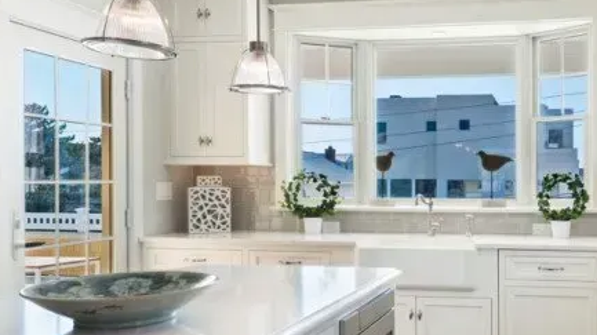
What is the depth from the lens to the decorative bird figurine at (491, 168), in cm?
502.3
